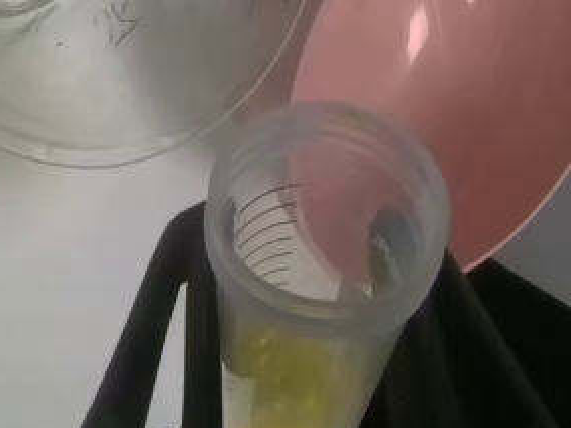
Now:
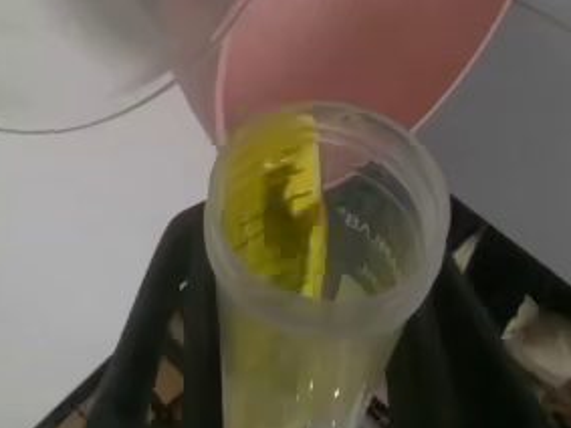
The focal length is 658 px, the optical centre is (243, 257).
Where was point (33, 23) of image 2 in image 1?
[131, 131]
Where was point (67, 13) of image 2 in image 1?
[162, 121]
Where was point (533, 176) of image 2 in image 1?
out of view
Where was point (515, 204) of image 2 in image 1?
out of view
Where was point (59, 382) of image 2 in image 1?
out of view
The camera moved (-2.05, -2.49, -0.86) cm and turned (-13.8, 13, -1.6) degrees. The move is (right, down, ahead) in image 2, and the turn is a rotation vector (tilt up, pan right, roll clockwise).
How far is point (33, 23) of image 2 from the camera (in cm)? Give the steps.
Match in image 1: (131, 131)
Lens distortion: small
Corrected for the turn = (131, 131) rotated by (13.8, -13, 1.6) degrees = (-43, -68)
Disparity in y = -68 − 23 = -91 px
Pixels from centre = -68 − 257 = -325 px
Depth = (focal length × move down − pixels from centre × move ahead) / disparity = (658 × (-2.49) − (-325) × (-0.86)) / (-91) = (-1638.42 − 279.5) / (-91) = -1917.92 / (-91) = 21.1 cm
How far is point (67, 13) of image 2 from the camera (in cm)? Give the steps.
Match in image 1: (162, 121)
Lens distortion: small
Corrected for the turn = (162, 121) rotated by (13.8, -13, 1.6) degrees = (-5, -76)
Disparity in y = -76 − 13 = -89 px
Pixels from centre = -76 − 257 = -333 px
Depth = (focal length × move down − pixels from centre × move ahead) / disparity = (658 × (-2.49) − (-333) × (-0.86)) / (-89) = (-1638.42 − 286.38) / (-89) = -1924.8 / (-89) = 21.6 cm
